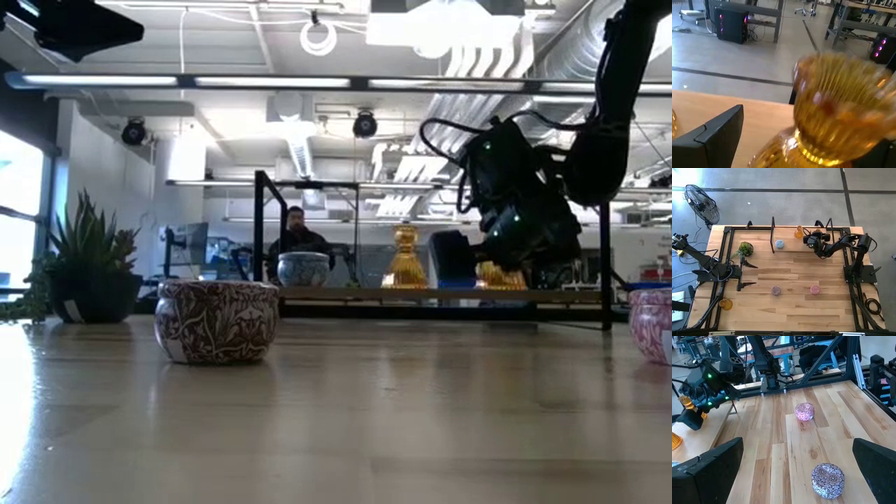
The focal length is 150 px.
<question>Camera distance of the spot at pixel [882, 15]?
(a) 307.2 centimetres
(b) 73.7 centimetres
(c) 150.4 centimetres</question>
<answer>(a)</answer>
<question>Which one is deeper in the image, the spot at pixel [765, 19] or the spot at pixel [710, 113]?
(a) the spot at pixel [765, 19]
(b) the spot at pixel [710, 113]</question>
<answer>(a)</answer>
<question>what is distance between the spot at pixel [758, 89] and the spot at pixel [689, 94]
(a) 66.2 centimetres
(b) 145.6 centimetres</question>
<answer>(b)</answer>
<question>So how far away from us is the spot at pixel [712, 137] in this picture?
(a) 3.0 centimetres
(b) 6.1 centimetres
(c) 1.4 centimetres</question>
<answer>(b)</answer>
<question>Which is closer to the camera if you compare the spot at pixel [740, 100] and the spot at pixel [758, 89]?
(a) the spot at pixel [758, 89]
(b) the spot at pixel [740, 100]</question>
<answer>(b)</answer>
